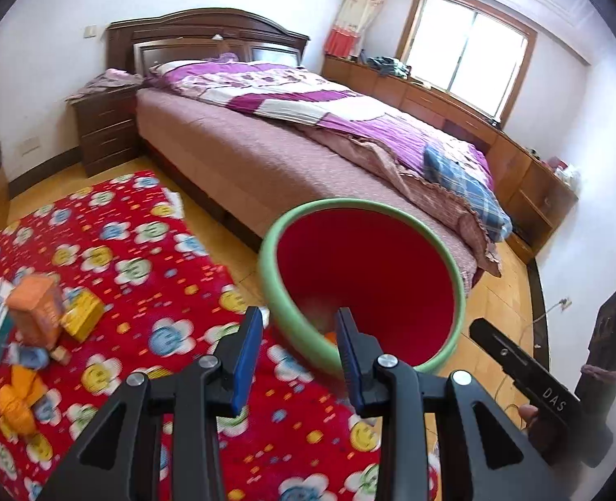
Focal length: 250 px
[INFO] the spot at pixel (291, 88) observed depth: 136.0 cm
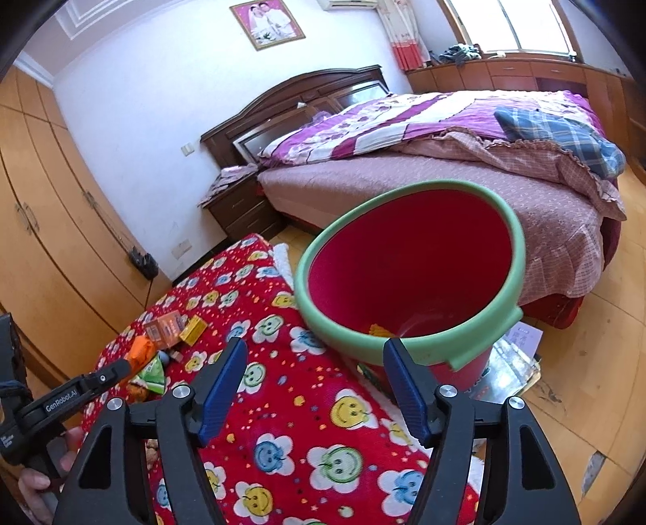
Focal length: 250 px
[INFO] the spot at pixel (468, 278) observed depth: 31.9 cm
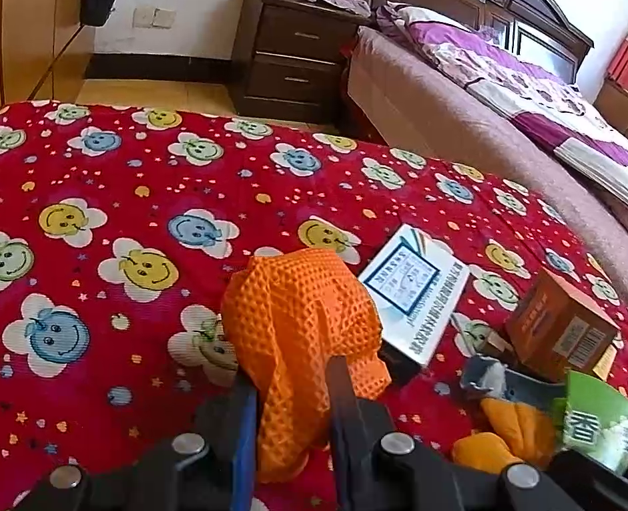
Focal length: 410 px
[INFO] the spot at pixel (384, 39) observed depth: 144.2 cm
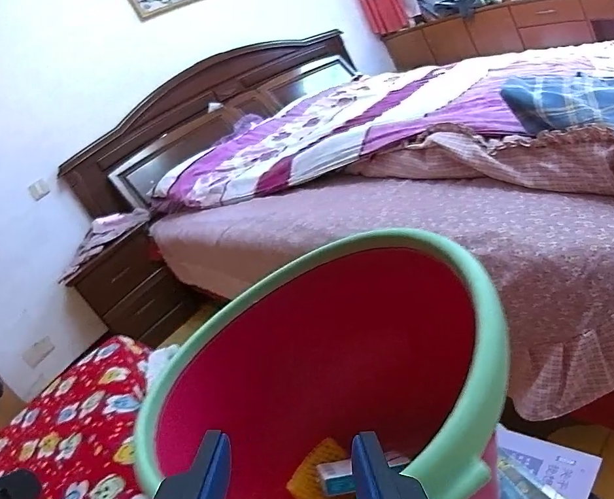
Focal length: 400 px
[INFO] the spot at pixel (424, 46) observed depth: 283.3 cm
